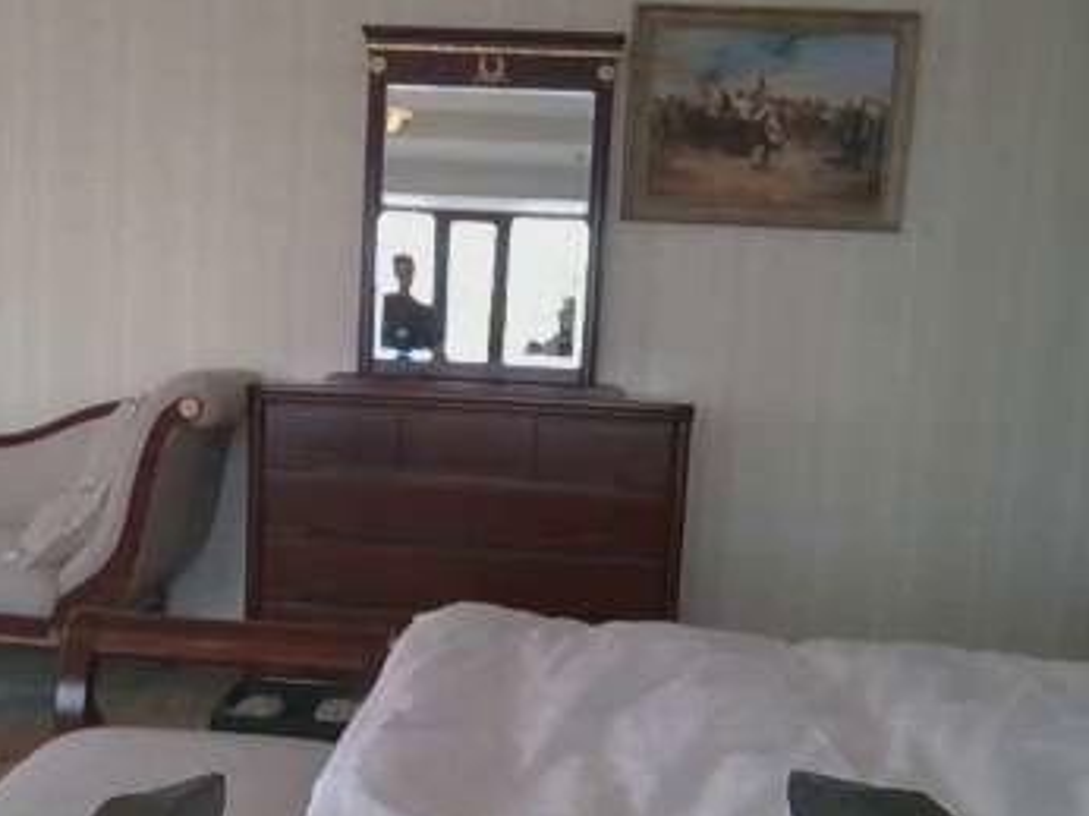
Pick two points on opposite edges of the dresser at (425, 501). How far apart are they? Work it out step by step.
Physical size ≈ 111.1 cm
Opposite edges: (252, 497), (680, 507)
Apparent size = √((680 − 252)² + (507 − 497)²) = 428 px
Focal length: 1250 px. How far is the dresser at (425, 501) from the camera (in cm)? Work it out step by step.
Distance from the camera = focal length × physical size ÷ apparent size = 1250 × 111.1 ÷ 428 = 324.5 cm
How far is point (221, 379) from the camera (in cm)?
310.4
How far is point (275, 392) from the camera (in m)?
3.21
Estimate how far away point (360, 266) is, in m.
3.62
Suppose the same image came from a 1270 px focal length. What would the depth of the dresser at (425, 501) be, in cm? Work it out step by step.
Distance from the camera = focal length × physical size ÷ apparent size = 1270 × 111.1 ÷ 428 = 329.7 cm
